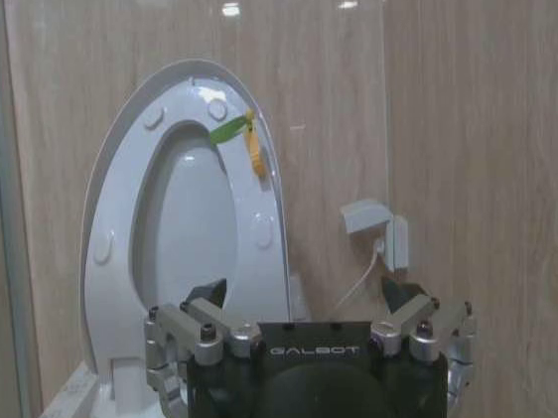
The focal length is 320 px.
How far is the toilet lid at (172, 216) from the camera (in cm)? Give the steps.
Actual size: about 37.1 cm
Edge pixels: (83, 225), (282, 207)
Size in the image = sqrt((282 - 83)^2 + (225 - 207)^2) = 200 px
Depth = focal length * actual size / size in the image = 320 * 37.1 / 200 = 59.4 cm
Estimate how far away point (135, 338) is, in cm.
58.8
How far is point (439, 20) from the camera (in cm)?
59.9
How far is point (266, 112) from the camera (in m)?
0.930
